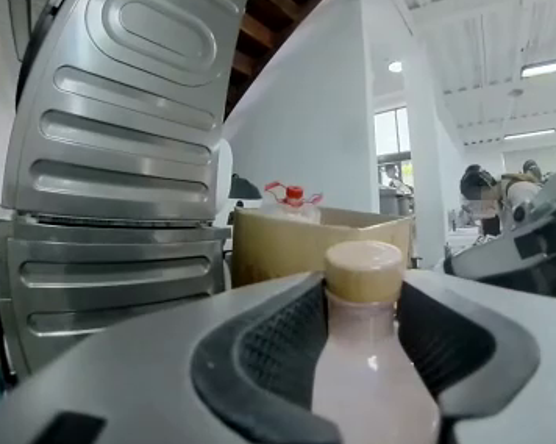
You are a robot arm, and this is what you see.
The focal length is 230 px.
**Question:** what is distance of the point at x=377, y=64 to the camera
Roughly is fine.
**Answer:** 2.1 metres, roughly.

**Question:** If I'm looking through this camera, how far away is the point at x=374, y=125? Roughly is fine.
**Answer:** The camera is 1.2 metres from the point at x=374, y=125.

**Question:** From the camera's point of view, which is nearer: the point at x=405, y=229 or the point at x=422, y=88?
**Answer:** It's the point at x=405, y=229.

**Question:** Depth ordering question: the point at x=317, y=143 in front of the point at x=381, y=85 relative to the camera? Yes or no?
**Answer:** yes

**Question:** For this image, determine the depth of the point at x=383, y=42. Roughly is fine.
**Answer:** It's roughly 1.5 metres from the lens.

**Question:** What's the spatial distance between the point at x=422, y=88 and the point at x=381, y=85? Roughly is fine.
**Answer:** roughly 1.2 metres

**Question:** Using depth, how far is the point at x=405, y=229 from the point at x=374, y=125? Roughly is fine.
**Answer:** ~0.7 metres

